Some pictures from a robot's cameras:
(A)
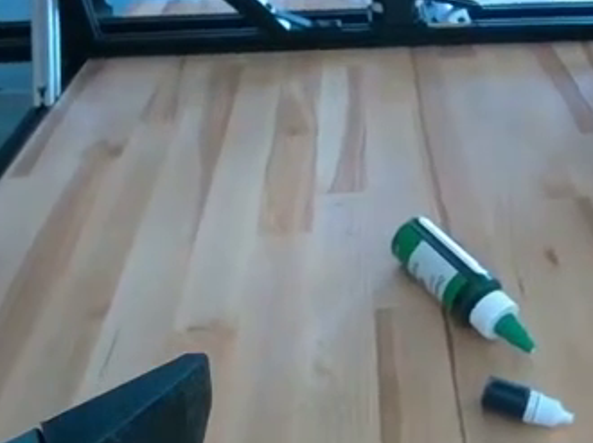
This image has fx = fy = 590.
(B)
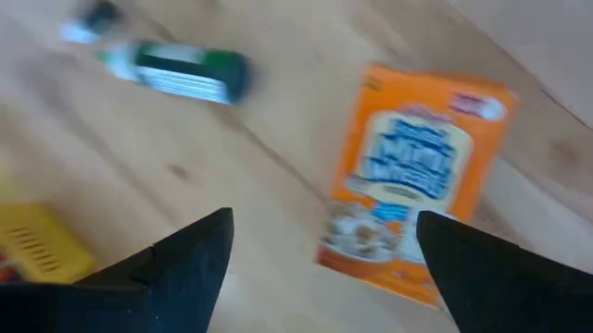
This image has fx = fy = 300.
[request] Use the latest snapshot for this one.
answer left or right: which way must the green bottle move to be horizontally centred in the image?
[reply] Right
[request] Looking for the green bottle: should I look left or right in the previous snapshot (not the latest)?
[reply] Right
